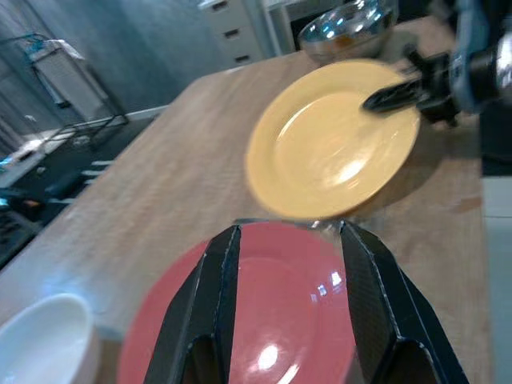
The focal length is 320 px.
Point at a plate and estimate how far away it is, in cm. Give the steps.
Position in the image: (322, 154)
Edges: (265, 206), (398, 73)
Apparent span = √((398 − 265)² + (206 − 73)²) = 188 px
Actual span ≈ 21.9 cm
Depth = focal length × actual span / apparent span = 320 × 21.9 / 188 = 37.3 cm
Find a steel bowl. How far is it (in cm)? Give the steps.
Position in the image: (353, 31)
Edges: (298, 38), (395, 23)
Apparent span = √((395 − 298)² + (38 − 23)²) = 98 px
Actual span ≈ 17.7 cm
Depth = focal length × actual span / apparent span = 320 × 17.7 / 98 = 57.8 cm
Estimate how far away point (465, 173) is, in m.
0.32
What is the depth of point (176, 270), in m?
0.35
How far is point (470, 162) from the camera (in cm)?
32.6
